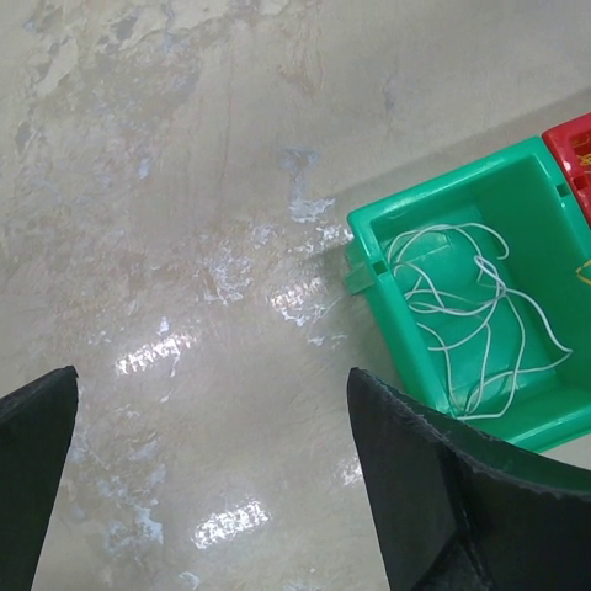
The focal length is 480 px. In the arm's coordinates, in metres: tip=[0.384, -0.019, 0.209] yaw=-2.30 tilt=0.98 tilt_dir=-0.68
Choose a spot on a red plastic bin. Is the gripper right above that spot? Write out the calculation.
Red plastic bin: pixel (586, 144)
Where the gripper would land: (241, 370)
Error right in the image ≈ 0.219 m
Error up in the image ≈ 0.142 m
Image right, in the arm's axes = (cos(yaw), sin(yaw)) = (cos(-2.30), sin(-2.30)) = (-0.666, -0.746)
Image up, in the arm's axes = (-sin(yaw), cos(yaw)) = (0.746, -0.666)
Move = error right * image right + error up * image up = 0.219 * (-0.666, -0.746) + 0.142 * (0.746, -0.666) = (-0.040, -0.258) m
Target = tip + move = (0.384, -0.019) + (-0.040, -0.258) = (0.344, -0.277) m
Length of the move = sqrt((-0.040)^2 + (-0.258)^2) = 0.261 m
Lined up (within 0.02 m)? 0.261 >= 0.02, so no
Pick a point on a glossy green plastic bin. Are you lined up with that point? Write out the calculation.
Glossy green plastic bin: pixel (515, 191)
Where the gripper would land: (241, 370)
Error right in the image ≈ 0.169 m
Error up in the image ≈ 0.109 m
Image right, in the arm's axes = (cos(yaw), sin(yaw)) = (cos(-2.30), sin(-2.30)) = (-0.666, -0.746)
Image up, in the arm's axes = (-sin(yaw), cos(yaw)) = (0.746, -0.666)
Move = error right * image right + error up * image up = 0.169 * (-0.666, -0.746) + 0.109 * (0.746, -0.666) = (-0.031, -0.199) m
Target = tip + move = (0.384, -0.019) + (-0.031, -0.199) = (0.353, -0.218) m
Length of the move = sqrt((-0.031)^2 + (-0.199)^2) = 0.201 m
Lined up (within 0.02 m)? 0.201 >= 0.02, so no
